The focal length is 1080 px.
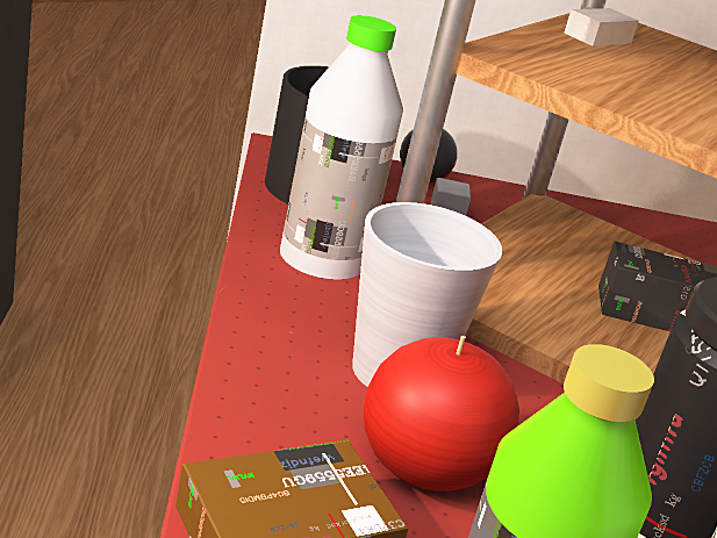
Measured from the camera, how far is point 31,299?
2348mm

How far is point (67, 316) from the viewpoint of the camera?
7.601 ft

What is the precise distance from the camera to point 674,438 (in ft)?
1.610

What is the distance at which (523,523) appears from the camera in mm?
391

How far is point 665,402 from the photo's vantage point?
49.4 centimetres

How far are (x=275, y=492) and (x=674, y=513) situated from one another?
187 millimetres

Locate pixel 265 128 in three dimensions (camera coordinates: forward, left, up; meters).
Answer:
(1.116, 0.095, 0.144)

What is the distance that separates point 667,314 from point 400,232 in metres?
0.217

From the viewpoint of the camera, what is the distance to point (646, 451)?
506mm

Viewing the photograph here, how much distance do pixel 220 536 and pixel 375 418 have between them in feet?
0.353

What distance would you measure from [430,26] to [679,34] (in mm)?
251

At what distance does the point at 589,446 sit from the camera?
0.382 meters

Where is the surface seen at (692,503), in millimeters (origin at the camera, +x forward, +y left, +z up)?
(495, -155, -109)

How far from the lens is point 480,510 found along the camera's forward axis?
0.417m
